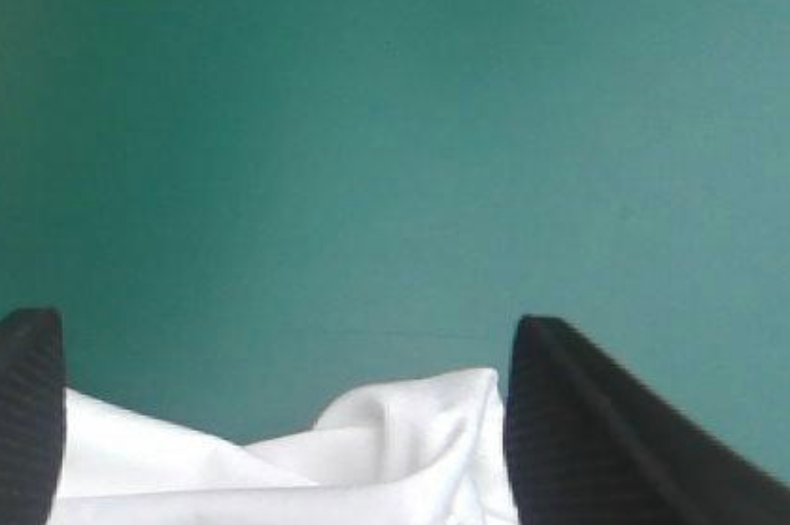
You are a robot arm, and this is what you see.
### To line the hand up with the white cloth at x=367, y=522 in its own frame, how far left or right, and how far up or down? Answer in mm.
Go 23 millimeters right and 115 millimeters down.

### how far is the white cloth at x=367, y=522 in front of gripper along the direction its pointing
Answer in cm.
About 9.7 centimeters.

